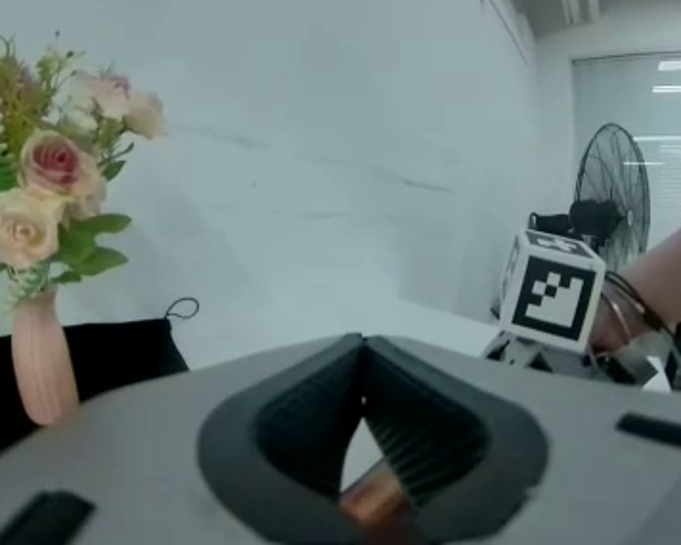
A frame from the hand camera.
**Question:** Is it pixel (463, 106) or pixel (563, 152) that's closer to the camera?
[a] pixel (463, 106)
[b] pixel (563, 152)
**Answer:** a

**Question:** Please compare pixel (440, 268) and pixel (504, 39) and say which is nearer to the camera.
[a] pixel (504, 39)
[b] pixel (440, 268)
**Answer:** b

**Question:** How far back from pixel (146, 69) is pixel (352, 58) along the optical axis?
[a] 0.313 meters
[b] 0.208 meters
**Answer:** b

